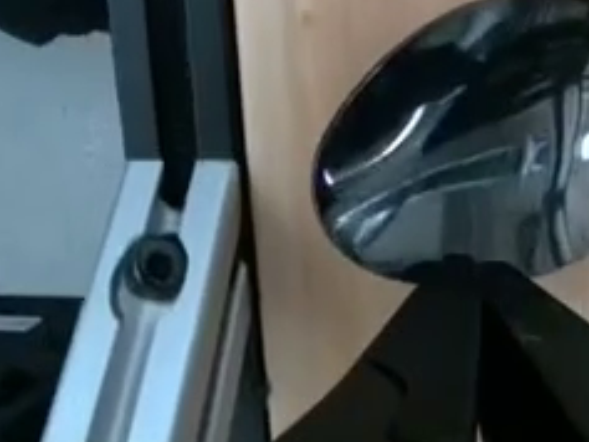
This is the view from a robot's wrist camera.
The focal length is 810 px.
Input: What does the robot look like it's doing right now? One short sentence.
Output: It seems to be gripping or picking up a shiny, rounded object.
Input: how far away is the spot @ <167, 78> from the camera in this shot
Give it in centimeters.
Output: 13.1
Input: Looking at this photo, what's the depth of the metal spoon @ <493, 177> (centimeters)?
Output: 11.6
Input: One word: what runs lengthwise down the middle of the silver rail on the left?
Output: groove
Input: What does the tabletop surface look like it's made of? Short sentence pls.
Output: It looks like light-colored wood.
